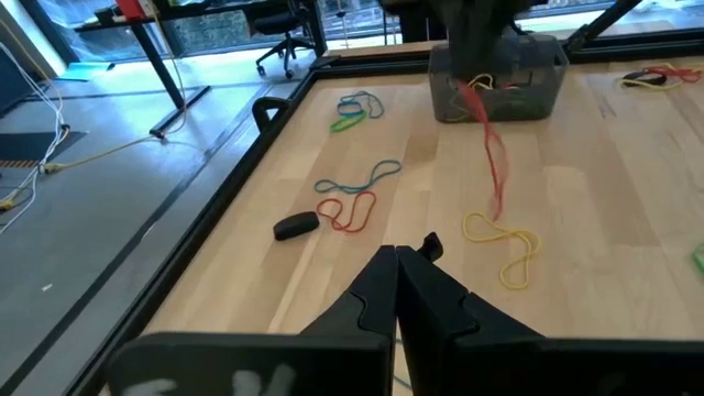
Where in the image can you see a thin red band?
[491, 154]

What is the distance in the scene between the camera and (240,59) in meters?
3.646

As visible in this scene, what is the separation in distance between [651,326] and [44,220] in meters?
2.872

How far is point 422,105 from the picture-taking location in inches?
25.06

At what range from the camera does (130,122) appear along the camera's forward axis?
3023 mm

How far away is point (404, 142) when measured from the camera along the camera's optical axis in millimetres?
563

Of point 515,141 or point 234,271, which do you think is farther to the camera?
point 515,141

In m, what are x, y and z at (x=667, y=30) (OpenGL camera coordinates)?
(0.567, 0.312, -0.642)

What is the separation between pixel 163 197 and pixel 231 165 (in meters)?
0.439

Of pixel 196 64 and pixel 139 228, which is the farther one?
pixel 196 64

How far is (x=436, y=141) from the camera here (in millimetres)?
551

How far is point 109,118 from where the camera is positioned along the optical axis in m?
3.161

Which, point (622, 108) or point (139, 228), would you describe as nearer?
point (622, 108)

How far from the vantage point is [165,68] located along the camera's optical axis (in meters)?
2.803

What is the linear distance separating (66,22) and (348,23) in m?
3.207

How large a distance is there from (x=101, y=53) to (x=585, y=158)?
5079 mm

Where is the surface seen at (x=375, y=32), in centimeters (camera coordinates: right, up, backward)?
(17.8, 147.8, -309.8)

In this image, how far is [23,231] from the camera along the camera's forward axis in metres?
2.129
